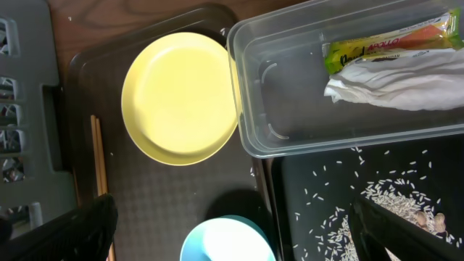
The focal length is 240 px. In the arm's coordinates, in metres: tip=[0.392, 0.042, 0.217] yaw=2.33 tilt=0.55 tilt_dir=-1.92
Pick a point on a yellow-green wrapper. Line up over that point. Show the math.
Yellow-green wrapper: pixel (392, 42)
Where the gripper would land: (274, 165)
Gap right in the picture ≈ 0.132 m
Gap up in the picture ≈ 0.142 m
Picture right, in the arm's axes = (cos(yaw), sin(yaw)) = (cos(2.33), sin(2.33)) = (-0.688, 0.725)
Picture up, in the arm's axes = (-sin(yaw), cos(yaw)) = (-0.725, -0.688)
Move = gap right × picture right + gap up × picture up = 0.132 × (-0.688, 0.725) + 0.142 × (-0.725, -0.688) = (-0.194, -0.002) m
Target = tip + move = (0.392, 0.042) + (-0.194, -0.002) = (0.198, 0.040) m
Distance to move = √((-0.194)² + (-0.002)²) = 0.194 m
Already lined up (within 0.02 m)? 0.194 ≥ 0.02, so no
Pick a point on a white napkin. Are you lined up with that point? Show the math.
White napkin: pixel (399, 85)
Where the gripper would land: (274, 165)
Gap right in the picture ≈ 0.137 m
Gap up in the picture ≈ 0.093 m
Picture right, in the arm's axes = (cos(yaw), sin(yaw)) = (cos(2.33), sin(2.33)) = (-0.688, 0.725)
Picture up, in the arm's axes = (-sin(yaw), cos(yaw)) = (-0.725, -0.688)
Move = gap right × picture right + gap up × picture up = 0.137 × (-0.688, 0.725) + 0.093 × (-0.725, -0.688) = (-0.162, 0.035) m
Target = tip + move = (0.392, 0.042) + (-0.162, 0.035) = (0.230, 0.077) m
Distance to move = √((-0.162)² + 0.035²) = 0.166 m
Lined up (within 0.02 m)? 0.166 ≥ 0.02, so no
